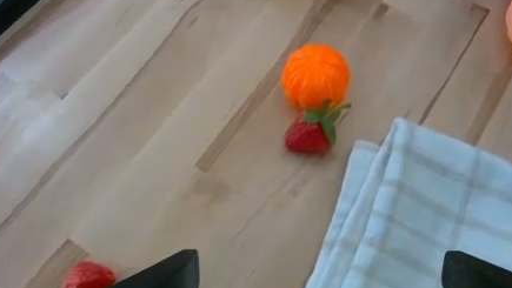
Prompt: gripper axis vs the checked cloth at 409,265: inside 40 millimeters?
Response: No.

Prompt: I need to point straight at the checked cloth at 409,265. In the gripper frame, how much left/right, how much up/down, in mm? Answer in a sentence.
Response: Aligning the claw with the checked cloth at 409,265 in the gripper frame takes 65 millimeters to the right and 64 millimeters down.

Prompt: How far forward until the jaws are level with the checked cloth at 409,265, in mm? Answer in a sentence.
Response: In the gripper's forward direction, the gap from the tips to the checked cloth at 409,265 measures 114 millimeters.

